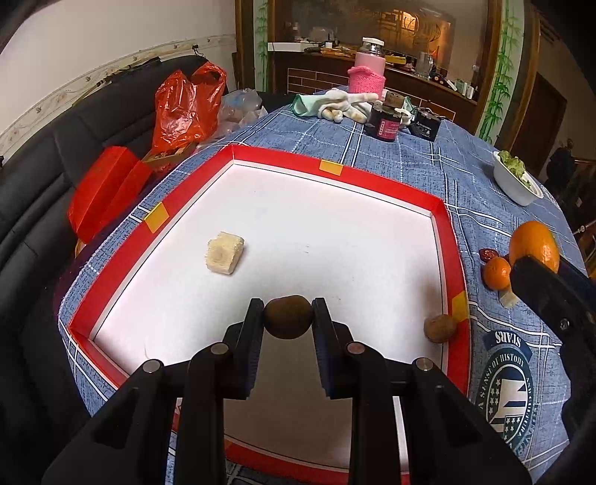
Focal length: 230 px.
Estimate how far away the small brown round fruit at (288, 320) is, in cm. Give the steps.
Physical span ≈ 2.2 cm
Edge pixels: (284, 296), (292, 339)
Span in the image = √((292 - 284)² + (339 - 296)²) = 44 px
Distance = focal length · physical span / span in the image = 230 · 2.2 / 44 = 11.5 cm
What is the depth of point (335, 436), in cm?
10.0
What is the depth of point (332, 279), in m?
0.172
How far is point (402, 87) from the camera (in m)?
0.849
